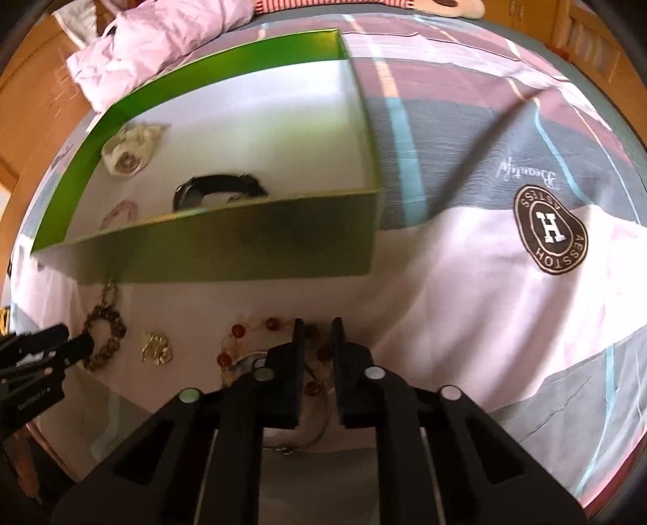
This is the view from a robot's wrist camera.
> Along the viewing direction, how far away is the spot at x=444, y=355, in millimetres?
That's 116 millimetres.
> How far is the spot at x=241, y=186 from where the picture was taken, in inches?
Roughly 6 inches from the viewpoint.
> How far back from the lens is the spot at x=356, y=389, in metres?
It's about 0.07 metres away.
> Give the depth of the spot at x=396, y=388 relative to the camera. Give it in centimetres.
Roughly 7 centimetres from the viewpoint.
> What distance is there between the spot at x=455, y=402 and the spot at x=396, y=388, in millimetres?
About 20 millimetres apart.
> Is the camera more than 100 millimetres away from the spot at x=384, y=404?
no
